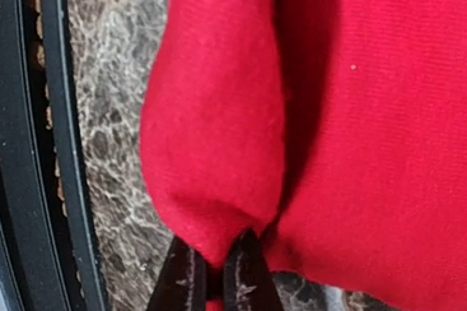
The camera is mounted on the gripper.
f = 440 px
| the bundled bright red fabric sock forward separation from the gripper tips along the tool axis | 0.3 inches. |
| the bundled bright red fabric sock offset left or right of the jaws | Right: 1.1 inches. |
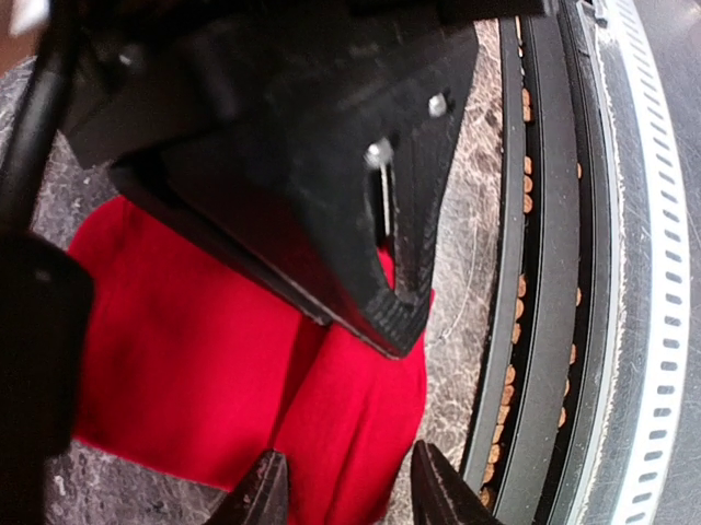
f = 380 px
| the bundled bright red fabric sock forward separation from the gripper tips along the tool axis | 0.7 inches. |
| the bundled bright red fabric sock offset left or right of the jaws | Left: 1.6 inches. |
